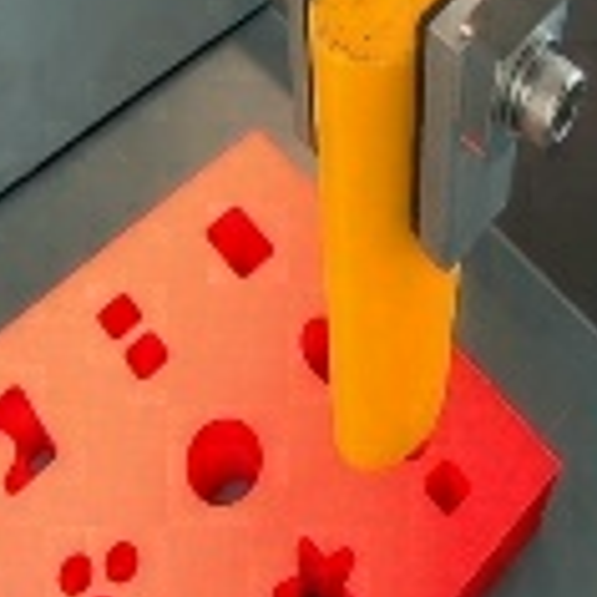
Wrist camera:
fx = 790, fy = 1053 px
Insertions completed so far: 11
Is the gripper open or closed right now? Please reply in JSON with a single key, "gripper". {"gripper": "closed"}
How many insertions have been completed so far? 11 insertions
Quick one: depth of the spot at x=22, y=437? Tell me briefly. I'd estimate 39.9 cm.
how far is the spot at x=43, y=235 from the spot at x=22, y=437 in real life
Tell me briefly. Approximately 13.5 cm.
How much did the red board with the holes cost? I can't tell what the red board cost from a photo.
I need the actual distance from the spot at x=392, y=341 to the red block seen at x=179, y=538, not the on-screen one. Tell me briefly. approx 21.7 cm
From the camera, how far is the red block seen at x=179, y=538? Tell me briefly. Somewhere near 35.3 cm.
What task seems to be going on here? The gripper seems to be fitting a yellow peg into a hole in a red board.
